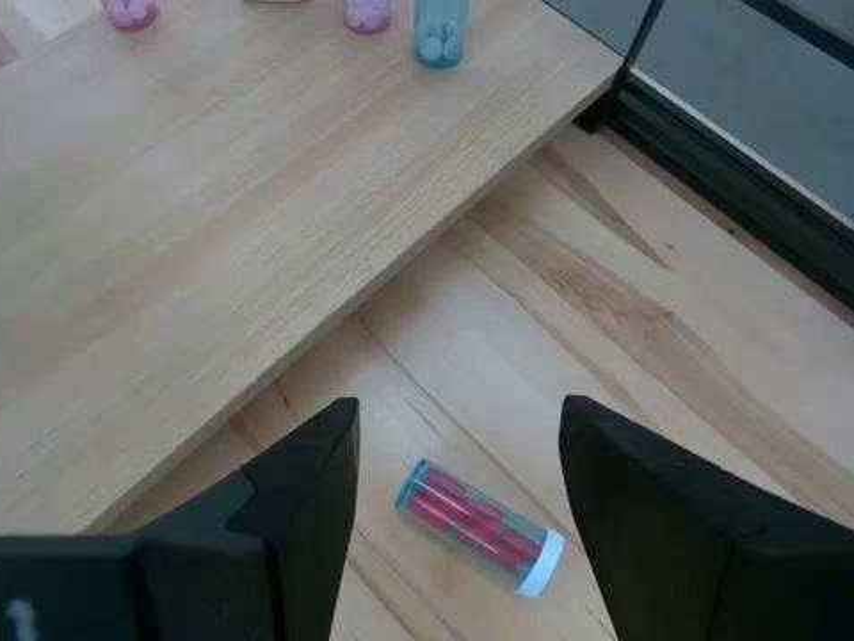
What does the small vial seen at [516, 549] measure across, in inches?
0.8 inches
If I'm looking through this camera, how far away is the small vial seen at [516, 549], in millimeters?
216 millimeters
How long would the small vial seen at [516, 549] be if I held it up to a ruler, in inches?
2.5 inches
